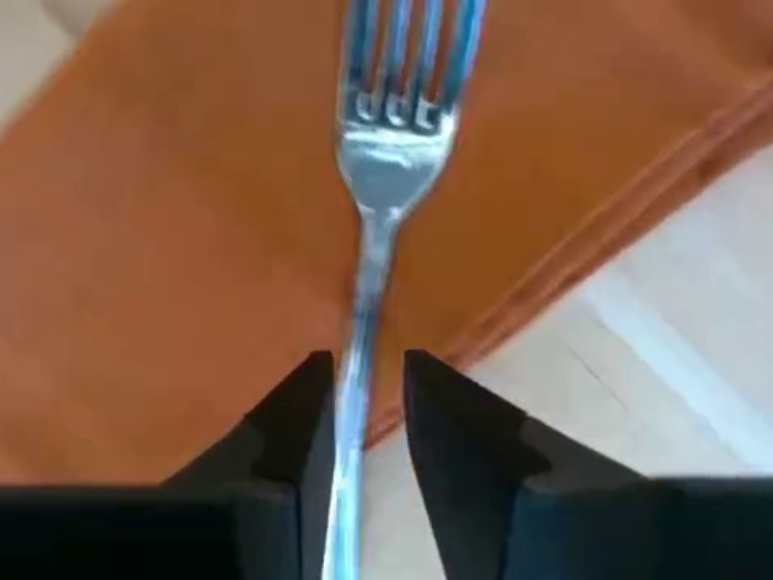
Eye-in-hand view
- Side offset from my fingertips to the silver fork at (392,111), in mm? Reply in plain English.
- 6 mm right or so.
- So if I just push forward from here, do I pass within 40 mm of the napkin at (131,276)? (yes/no)
- no
- Checking: how far is the silver fork at (392,111) from my camera right now, in mm? Reply in plain English.
- It's 124 mm away.
- How much more forward travel do the fingers need to be level with the napkin at (131,276), in mm? Reply in plain English.
- 35 mm.
